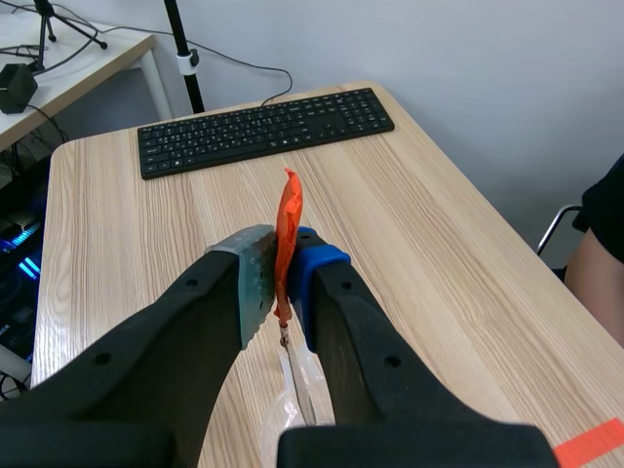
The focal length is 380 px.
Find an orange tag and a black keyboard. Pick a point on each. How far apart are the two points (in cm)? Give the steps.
Orange tag: pixel (291, 205), depth ≈ 11.0 cm
Black keyboard: pixel (228, 136), depth ≈ 62.4 cm
Offset in the image plane ≈ 20.3 cm
Depth offset = 62.4 - 11.0 = 51.4 cm
Total distance = √(offset in the image plane² + depth offset²) = √(20.3² + 51.4²) = 55.3 cm
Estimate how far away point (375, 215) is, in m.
0.54
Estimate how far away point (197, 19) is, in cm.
79.5
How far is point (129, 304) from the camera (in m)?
0.45
